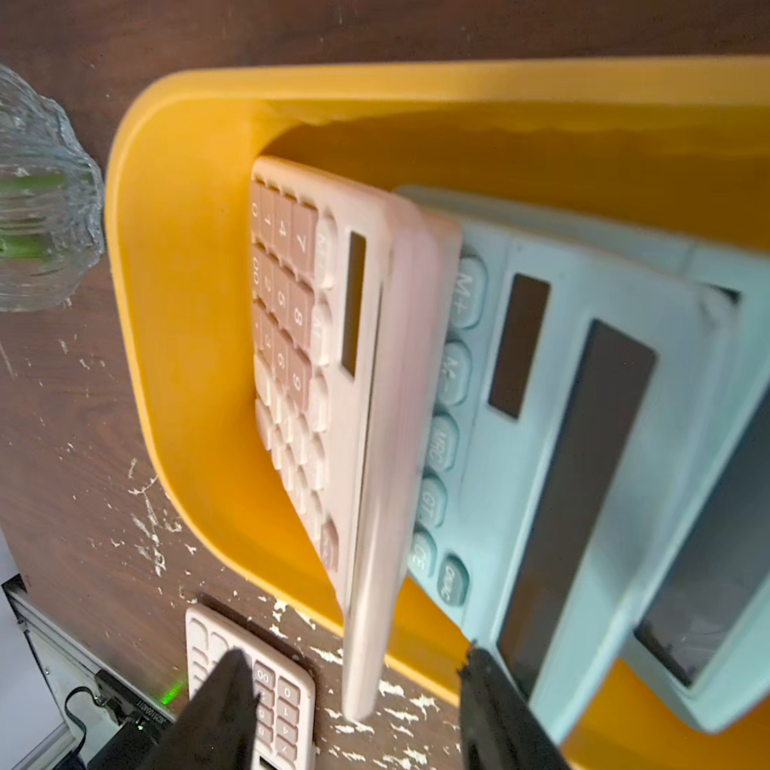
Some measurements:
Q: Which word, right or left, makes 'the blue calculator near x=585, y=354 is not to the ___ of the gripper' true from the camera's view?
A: Left.
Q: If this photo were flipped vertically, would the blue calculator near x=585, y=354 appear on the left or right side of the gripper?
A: Right.
